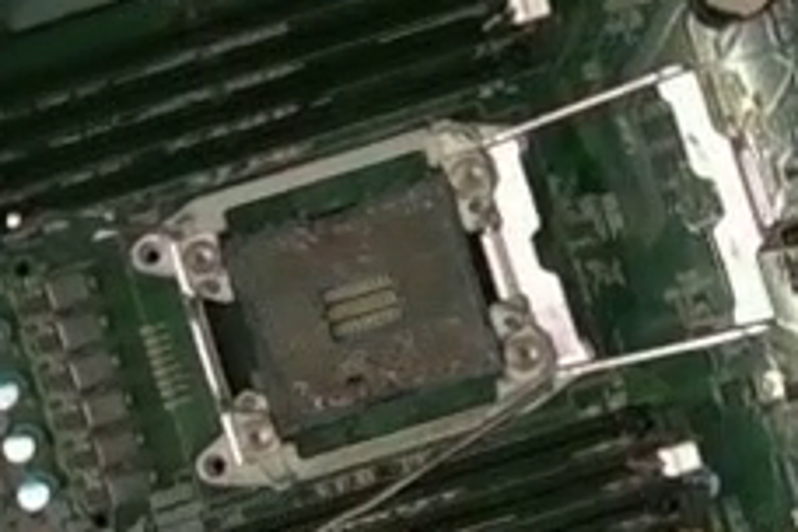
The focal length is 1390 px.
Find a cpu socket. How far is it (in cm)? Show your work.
Location: (369, 288)
Endpoints: (202, 355), (533, 252)
Apparent span = √((533 − 202)² + (355 − 252)²) = 347 px
Actual span ≈ 8.6 cm
Depth = focal length × actual span / apparent span = 1390 × 8.6 / 347 = 34.4 cm
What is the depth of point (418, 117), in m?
0.351
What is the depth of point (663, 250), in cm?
35.1
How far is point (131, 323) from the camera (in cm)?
35.4
